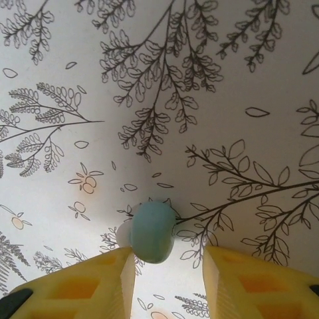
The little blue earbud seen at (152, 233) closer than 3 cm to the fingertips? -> yes
